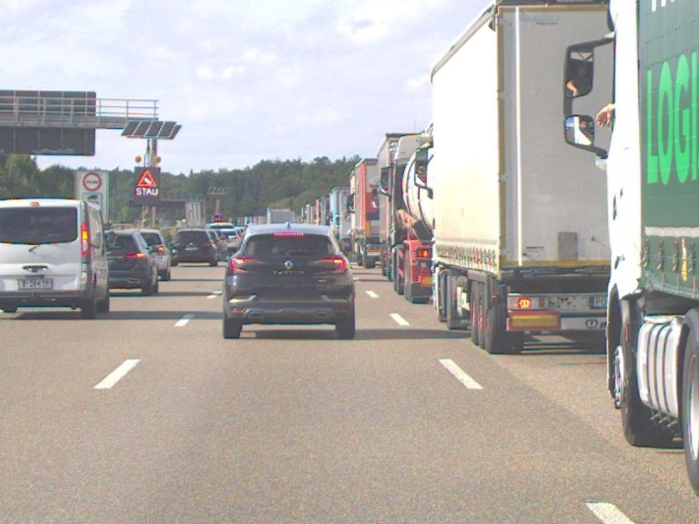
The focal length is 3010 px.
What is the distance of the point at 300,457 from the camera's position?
19844 millimetres

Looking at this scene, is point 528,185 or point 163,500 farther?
point 528,185

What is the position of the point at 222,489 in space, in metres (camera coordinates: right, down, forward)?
(-0.74, 1.33, 17.65)

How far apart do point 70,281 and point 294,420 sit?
83.8 ft

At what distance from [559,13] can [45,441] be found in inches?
499

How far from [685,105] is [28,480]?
15.0 ft

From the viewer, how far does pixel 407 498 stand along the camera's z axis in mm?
17062

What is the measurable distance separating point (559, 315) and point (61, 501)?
16.4 metres

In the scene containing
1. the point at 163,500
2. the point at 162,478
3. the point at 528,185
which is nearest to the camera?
the point at 163,500

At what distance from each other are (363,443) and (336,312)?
18397 mm

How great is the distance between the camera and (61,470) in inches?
742

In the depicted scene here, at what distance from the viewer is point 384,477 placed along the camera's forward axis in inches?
720

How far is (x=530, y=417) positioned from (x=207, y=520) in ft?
27.9

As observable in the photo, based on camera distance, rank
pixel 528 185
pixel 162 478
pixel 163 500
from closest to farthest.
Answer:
1. pixel 163 500
2. pixel 162 478
3. pixel 528 185

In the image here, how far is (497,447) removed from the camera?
20.8 m

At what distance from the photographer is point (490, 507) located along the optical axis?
16434mm

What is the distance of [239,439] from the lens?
21486 mm

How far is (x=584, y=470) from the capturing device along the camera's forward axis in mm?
19036

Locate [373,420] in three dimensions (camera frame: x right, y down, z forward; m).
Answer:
(0.19, 1.24, 23.66)

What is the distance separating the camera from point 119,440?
21.4 m

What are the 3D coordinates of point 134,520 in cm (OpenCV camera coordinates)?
(-112, 134, 1565)

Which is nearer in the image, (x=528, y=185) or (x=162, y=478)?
(x=162, y=478)
